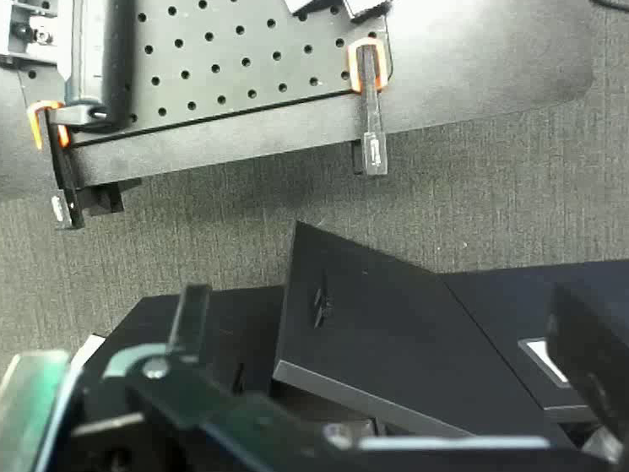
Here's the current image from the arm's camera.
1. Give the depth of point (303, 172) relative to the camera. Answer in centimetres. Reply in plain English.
In this image, the depth of point (303, 172) is roughly 134.5 centimetres.
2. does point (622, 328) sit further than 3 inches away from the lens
yes
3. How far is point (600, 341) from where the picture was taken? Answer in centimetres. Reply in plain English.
The z-distance from the camera to point (600, 341) is 14.7 centimetres.
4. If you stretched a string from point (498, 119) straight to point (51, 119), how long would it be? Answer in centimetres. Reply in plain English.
Straight-line distance, point (498, 119) to point (51, 119): 100.8 centimetres.
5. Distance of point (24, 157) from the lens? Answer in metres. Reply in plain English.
Relative to the camera, point (24, 157) sits at a depth of 0.561 metres.
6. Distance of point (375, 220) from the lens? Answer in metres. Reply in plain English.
The depth of point (375, 220) is 1.368 metres.
